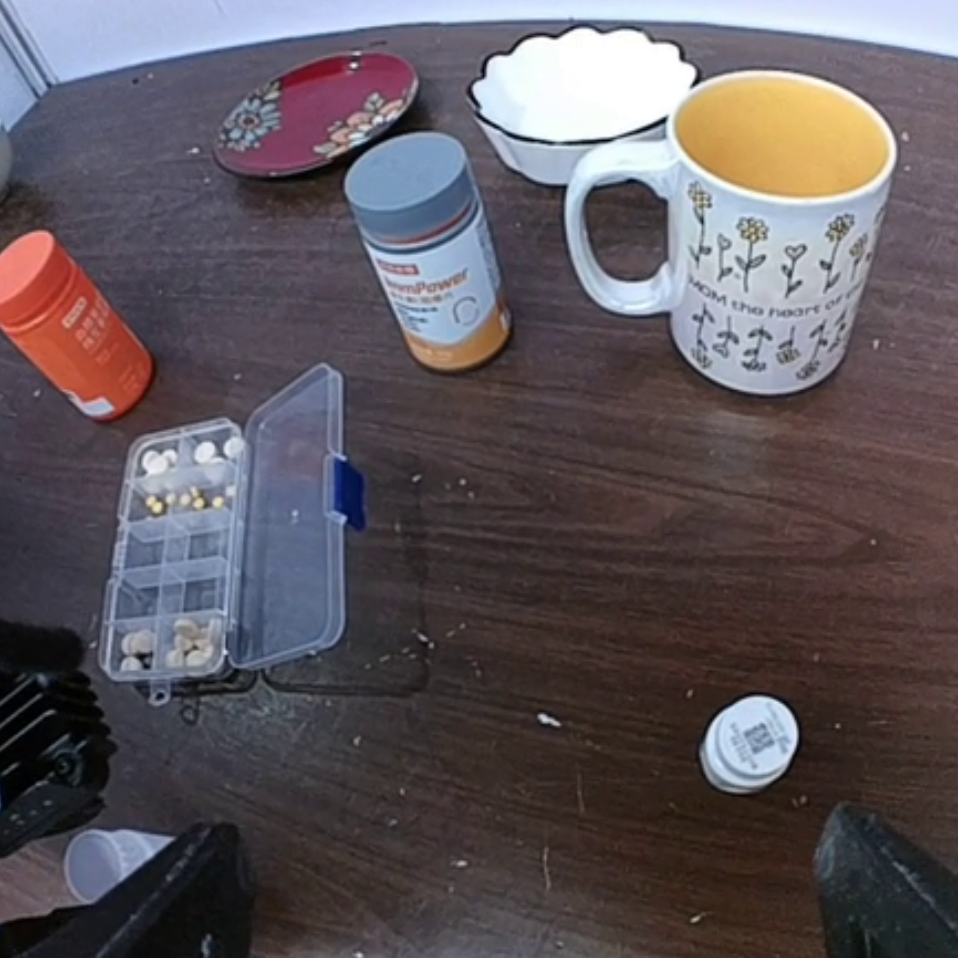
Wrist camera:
the flowered mug forward offset from the gripper tips along the approach axis: 8 inches
the grey-capped bottle forward offset from the gripper tips along the approach axis: 9 inches
the loose white cap forward offset from the gripper tips along the approach axis: 4 inches
